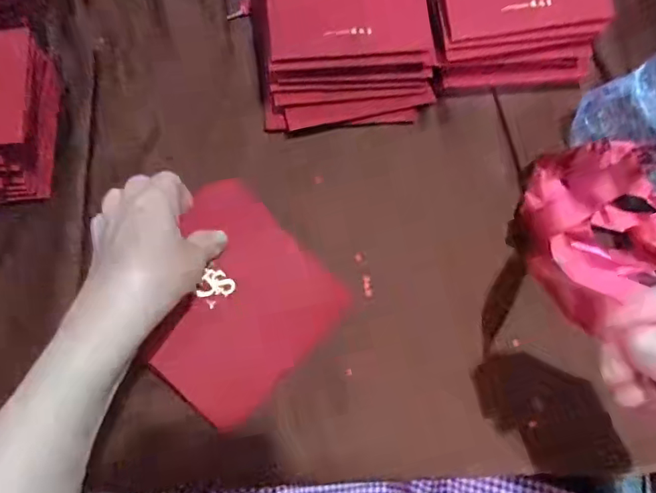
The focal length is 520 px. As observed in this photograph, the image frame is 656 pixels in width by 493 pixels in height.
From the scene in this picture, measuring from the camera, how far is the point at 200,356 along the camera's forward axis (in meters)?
0.382

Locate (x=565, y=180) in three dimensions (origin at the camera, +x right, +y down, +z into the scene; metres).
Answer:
(0.194, -0.054, 0.428)

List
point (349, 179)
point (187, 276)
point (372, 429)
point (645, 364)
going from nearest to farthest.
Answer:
1. point (645, 364)
2. point (187, 276)
3. point (372, 429)
4. point (349, 179)

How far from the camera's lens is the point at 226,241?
1.334ft

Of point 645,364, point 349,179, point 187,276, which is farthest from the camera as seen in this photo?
point 349,179

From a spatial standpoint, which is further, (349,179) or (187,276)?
(349,179)

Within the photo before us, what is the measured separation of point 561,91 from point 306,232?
28.2 cm

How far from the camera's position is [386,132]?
494 millimetres

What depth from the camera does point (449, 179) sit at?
48.2 centimetres

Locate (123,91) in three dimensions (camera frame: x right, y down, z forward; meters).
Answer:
(-0.197, -0.149, 0.503)

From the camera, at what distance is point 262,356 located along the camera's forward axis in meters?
0.398

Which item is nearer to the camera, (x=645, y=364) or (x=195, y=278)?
(x=645, y=364)

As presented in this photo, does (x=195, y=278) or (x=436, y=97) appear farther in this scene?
(x=436, y=97)

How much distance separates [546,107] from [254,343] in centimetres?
35.1

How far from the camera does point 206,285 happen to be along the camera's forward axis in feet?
1.298

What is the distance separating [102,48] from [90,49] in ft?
0.035

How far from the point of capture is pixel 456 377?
1.294ft

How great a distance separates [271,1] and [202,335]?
297mm

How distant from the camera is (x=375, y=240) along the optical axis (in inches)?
17.59

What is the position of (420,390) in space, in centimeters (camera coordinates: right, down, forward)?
(7.1, 11.0, 39.8)

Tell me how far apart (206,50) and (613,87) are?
38.9 centimetres

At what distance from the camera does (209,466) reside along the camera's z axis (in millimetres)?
363

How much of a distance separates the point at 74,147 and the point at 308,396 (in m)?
0.301
